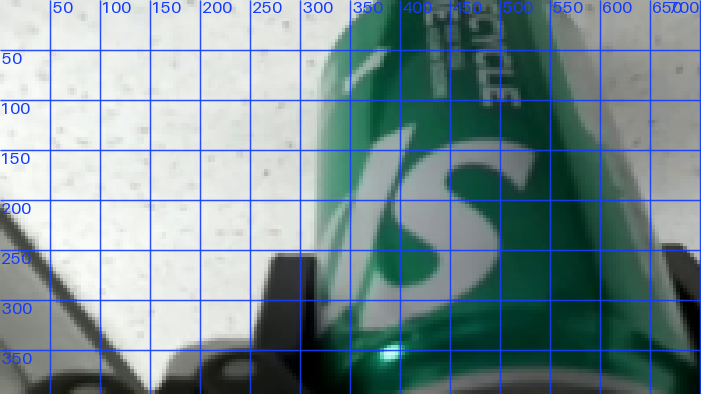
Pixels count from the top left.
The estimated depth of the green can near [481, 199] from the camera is 14.3 cm.
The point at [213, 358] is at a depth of 12.8 cm.
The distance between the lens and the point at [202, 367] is 12.7 cm.
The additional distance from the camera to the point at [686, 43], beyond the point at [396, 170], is 9.1 cm.
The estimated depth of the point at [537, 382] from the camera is 12.4 cm.
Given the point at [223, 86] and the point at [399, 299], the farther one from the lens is the point at [223, 86].
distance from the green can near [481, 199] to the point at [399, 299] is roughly 2.1 cm
